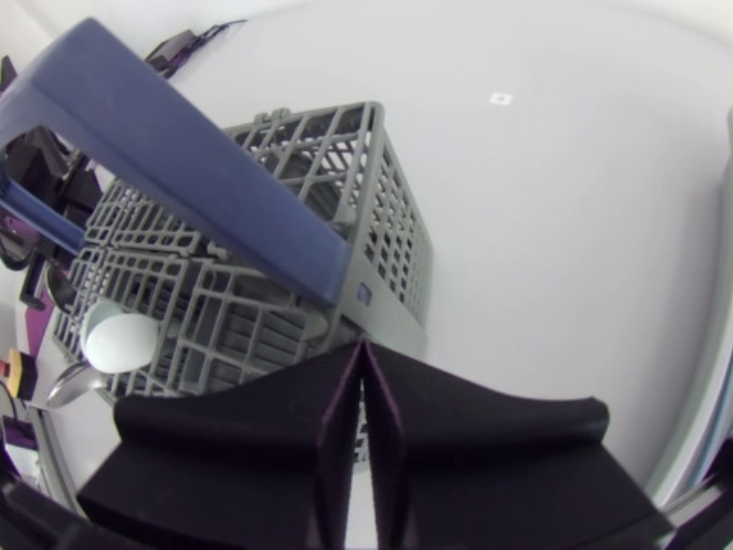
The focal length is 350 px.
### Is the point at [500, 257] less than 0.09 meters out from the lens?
no

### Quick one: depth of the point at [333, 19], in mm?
446 millimeters

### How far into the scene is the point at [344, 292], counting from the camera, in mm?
102 millimeters

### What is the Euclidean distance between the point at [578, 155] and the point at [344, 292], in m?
0.213 meters

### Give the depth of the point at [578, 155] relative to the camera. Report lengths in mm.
209 millimeters

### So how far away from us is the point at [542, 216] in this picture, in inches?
8.0 inches

